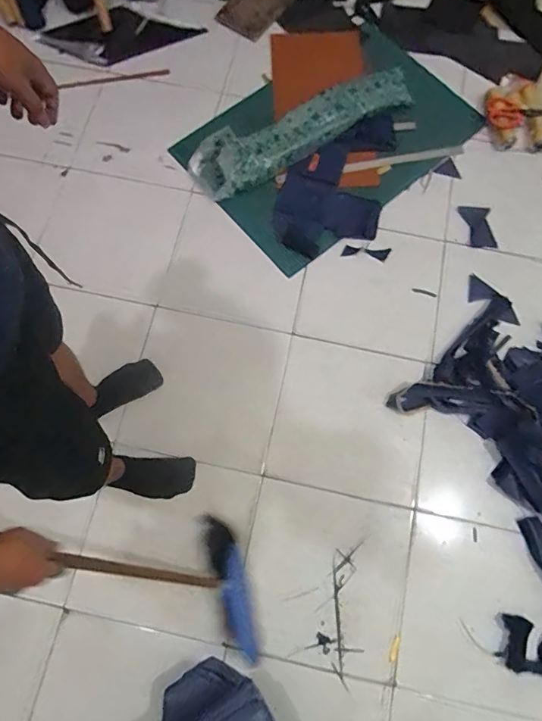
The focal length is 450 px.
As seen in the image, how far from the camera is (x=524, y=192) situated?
1.458 metres

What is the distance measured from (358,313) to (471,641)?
85.8 cm

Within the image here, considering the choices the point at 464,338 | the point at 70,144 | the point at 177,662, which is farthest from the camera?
the point at 70,144

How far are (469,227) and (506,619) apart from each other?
1066 millimetres

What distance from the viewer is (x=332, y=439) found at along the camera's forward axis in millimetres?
1214

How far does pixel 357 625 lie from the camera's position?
1083 mm

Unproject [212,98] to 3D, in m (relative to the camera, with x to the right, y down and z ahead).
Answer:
(-0.193, -0.870, 1.502)

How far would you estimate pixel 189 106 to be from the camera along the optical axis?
1503mm

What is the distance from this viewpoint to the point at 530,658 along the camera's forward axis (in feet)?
3.455

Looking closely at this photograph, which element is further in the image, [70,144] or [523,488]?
[70,144]

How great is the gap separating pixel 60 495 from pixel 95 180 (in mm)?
1051

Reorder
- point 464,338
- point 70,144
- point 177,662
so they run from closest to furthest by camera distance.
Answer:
1. point 177,662
2. point 464,338
3. point 70,144

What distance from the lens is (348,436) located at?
1.210 m

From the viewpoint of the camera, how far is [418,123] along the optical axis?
57.39 inches

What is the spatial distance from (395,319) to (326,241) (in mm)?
313

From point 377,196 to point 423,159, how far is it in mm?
212

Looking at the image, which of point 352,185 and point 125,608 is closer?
point 125,608

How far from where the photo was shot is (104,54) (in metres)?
1.506

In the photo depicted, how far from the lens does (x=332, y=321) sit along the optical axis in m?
1.284

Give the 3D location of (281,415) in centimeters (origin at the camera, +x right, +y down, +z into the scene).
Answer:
(2.9, 15.0, 123.7)

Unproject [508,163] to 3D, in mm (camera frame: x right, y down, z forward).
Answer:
(756, -627, 1447)

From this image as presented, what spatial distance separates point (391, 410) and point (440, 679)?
63.2 cm
